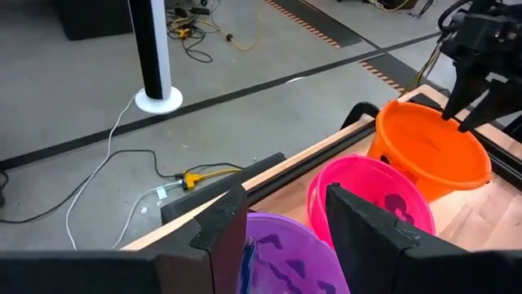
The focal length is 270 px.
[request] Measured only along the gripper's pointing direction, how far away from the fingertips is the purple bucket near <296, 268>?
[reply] Still 5.2 inches.
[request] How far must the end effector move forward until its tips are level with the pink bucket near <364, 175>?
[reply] Still 9.6 inches.
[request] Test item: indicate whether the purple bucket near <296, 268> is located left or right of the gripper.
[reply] Easy: right.
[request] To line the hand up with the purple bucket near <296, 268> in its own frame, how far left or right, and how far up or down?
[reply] It's 1.0 inches right and 6.6 inches down in the gripper's frame.
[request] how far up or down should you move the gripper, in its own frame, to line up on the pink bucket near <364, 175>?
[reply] For the arm to point straight at the pink bucket near <364, 175>, its up/down shift in the gripper's frame is 4.2 inches down.
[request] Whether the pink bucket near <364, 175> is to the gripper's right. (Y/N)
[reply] Y
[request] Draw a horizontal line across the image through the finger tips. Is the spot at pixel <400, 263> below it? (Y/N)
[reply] Y.
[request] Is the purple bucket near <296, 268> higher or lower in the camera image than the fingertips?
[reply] The purple bucket near <296, 268> is lower in the camera image.
